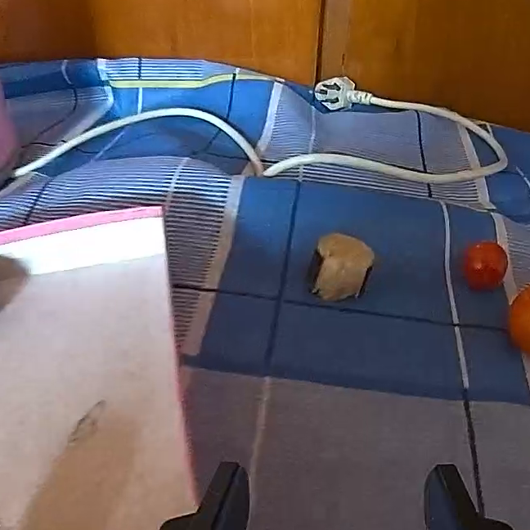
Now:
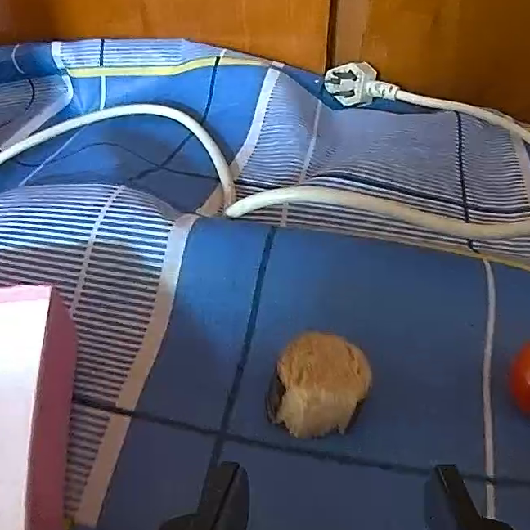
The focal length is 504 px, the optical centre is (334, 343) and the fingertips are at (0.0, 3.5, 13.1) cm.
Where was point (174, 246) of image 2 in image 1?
[233, 192]
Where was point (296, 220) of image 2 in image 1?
[309, 178]
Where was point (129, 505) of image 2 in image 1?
[220, 342]
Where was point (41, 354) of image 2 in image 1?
[157, 252]
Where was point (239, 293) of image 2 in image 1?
[280, 220]
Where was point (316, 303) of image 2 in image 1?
[332, 224]
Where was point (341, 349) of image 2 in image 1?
[355, 242]
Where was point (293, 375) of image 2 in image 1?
[327, 252]
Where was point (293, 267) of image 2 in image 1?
[315, 202]
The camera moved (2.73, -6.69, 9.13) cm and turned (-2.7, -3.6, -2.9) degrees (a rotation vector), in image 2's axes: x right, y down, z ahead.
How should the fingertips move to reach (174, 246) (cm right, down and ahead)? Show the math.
Same point in image 1: (233, 192)
Lens distortion: small
With the camera's turn undone = (233, 192) rotated by (2.7, 3.6, 2.9) degrees = (273, 163)
Parallax in x = 273 − 174 = 99 px
Pixels from centre = 273 − 334 = -61 px
Depth = (focal length × move right − pixels from centre × move ahead) ÷ parallax = (504 × 2.73 − (-61) × 9.13) ÷ 99 = (1375.92 − (-556.93)) ÷ 99 = 1932.85 ÷ 99 = 19.5 cm
Right of the camera ≈ -6.5 cm
Down from the camera ≈ -3.9 cm
Offset = (right, down, depth) − fingertips = (-6.5, -3.9, 19.5) − (0.0, 3.5, 13.1) = (-6.5, -7.4, 6.4) cm
Between the fingers? no
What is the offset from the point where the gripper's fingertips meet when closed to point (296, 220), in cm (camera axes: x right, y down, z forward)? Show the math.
Same point in image 1: (309, 178)
Lens distortion: too large to triangulate
Depth ≈ 21.3 cm
Right of the camera = (x − centre x) × depth ÷ focal length = (296 − 334) × 21.3 ÷ 504 = -1.6 cm
Down from the camera = (y − centre y) × depth ÷ focal length = (220 − 343) × 21.3 ÷ 504 = -5.2 cm
Offset = (right, down, depth) − fingertips = (-1.6, -5.2, 21.3) − (0.0, 3.5, 13.1) = (-1.6, -8.7, 8.2) cm
Between the fingers? no
